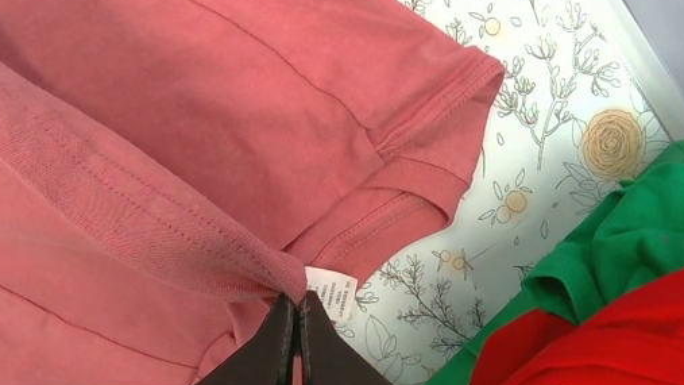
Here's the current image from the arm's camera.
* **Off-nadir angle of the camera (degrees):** 13
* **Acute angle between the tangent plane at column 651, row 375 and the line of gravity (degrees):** 52
